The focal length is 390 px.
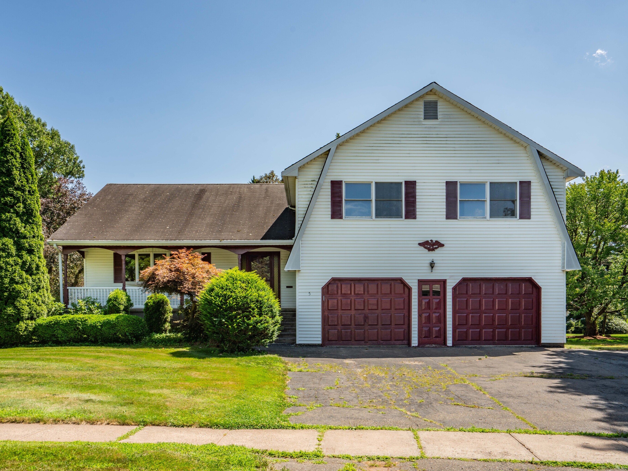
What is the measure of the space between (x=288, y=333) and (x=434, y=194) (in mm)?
7410

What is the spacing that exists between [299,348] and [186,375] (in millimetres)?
5046

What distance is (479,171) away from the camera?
14.1 meters

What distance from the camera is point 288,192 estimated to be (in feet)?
52.9

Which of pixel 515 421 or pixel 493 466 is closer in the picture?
pixel 493 466

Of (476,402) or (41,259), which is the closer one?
(476,402)

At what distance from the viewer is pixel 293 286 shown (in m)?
18.4

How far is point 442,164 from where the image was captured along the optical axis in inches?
552

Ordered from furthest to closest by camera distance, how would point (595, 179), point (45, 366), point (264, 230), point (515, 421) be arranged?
point (595, 179) > point (264, 230) > point (45, 366) > point (515, 421)

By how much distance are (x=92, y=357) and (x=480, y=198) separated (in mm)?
13528

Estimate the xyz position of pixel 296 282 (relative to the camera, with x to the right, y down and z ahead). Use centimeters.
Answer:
(-61, 164, 1357)

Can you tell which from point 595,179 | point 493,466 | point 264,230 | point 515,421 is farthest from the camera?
point 595,179

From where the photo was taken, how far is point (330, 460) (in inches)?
193

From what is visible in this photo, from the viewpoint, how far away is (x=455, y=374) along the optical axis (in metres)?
10.00

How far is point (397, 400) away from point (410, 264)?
6793mm

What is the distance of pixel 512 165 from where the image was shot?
14.1 metres

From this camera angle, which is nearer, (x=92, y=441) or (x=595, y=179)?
(x=92, y=441)

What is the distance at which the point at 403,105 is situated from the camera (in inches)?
545

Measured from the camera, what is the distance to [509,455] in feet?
17.1

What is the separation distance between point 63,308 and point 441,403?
15200mm

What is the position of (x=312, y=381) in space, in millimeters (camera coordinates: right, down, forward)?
(-40, 3393, 9042)

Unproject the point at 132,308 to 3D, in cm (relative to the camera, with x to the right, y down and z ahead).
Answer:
(-821, 329, 1733)

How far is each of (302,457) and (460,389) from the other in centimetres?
489
